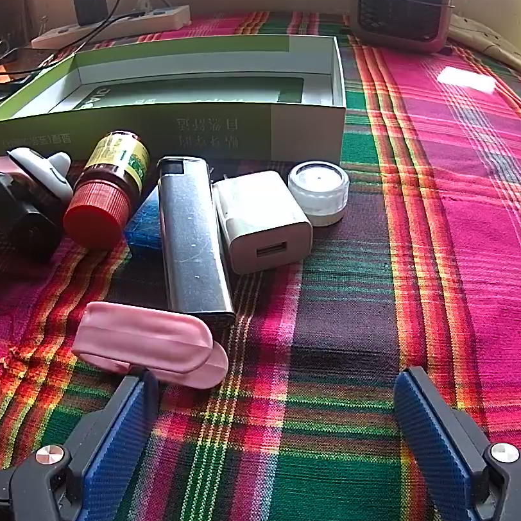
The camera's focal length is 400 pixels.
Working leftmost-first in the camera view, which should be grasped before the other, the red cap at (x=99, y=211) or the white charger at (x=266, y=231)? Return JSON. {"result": "the red cap"}
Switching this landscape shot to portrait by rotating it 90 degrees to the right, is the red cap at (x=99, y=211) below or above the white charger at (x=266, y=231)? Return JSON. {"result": "above"}
